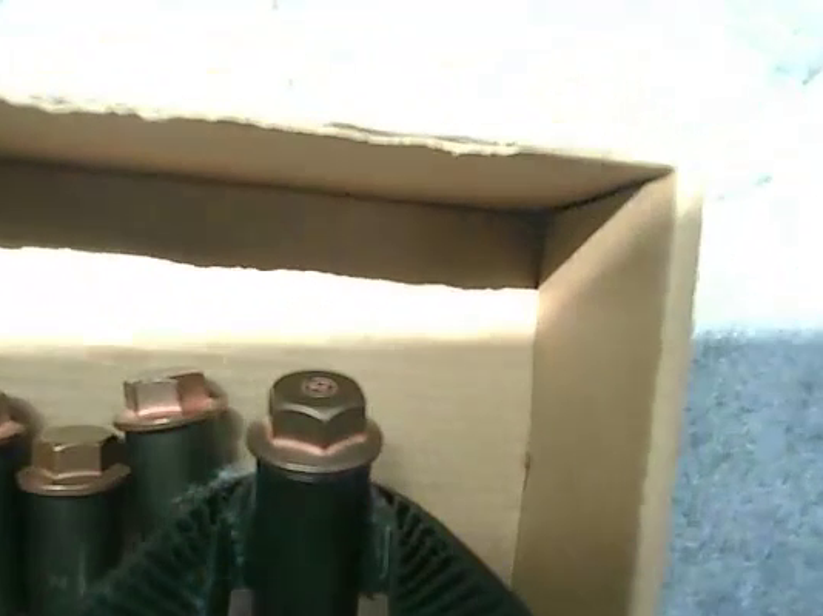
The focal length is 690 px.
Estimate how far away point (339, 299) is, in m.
0.15
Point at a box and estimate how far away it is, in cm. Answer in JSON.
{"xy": [37, 253], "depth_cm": 14.3}
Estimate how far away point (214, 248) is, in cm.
14.5
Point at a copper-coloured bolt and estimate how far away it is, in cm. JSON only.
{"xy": [170, 396], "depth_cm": 12.9}
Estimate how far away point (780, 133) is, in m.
0.15
